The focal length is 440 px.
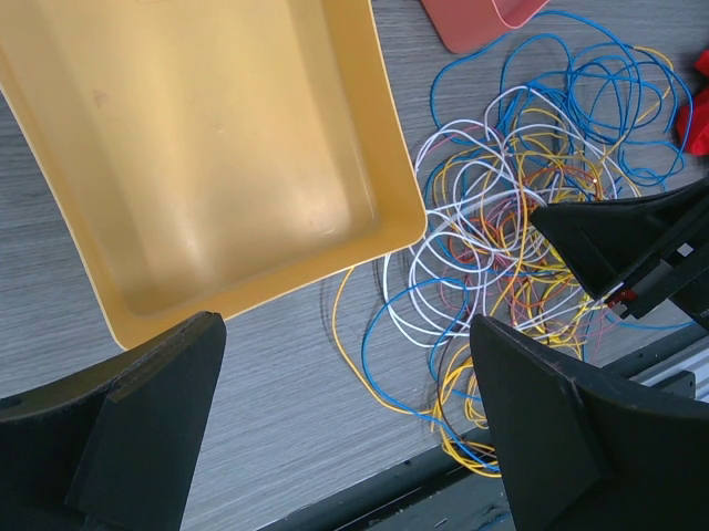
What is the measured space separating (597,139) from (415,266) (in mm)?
233

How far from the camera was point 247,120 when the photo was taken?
0.875ft

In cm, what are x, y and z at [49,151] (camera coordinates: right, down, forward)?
(-15.8, -6.0, 22.2)

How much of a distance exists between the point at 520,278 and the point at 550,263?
3.9 centimetres

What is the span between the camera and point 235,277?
0.900 feet

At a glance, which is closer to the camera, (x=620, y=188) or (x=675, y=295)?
(x=675, y=295)

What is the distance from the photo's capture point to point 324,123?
0.947 ft

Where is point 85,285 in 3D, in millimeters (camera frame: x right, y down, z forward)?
(-150, 10, 240)

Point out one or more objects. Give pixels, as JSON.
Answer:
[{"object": "cables", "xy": [511, 221]}]

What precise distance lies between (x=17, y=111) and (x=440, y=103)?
10.30 inches

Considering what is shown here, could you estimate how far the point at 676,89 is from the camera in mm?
458

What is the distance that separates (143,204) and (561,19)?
373 millimetres

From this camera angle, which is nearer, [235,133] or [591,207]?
[235,133]

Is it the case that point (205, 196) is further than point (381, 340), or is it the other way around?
point (381, 340)

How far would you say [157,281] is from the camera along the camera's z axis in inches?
10.03

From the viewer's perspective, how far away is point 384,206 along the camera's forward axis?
30.2 cm

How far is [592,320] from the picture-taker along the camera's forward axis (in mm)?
439

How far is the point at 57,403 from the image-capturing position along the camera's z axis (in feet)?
0.228
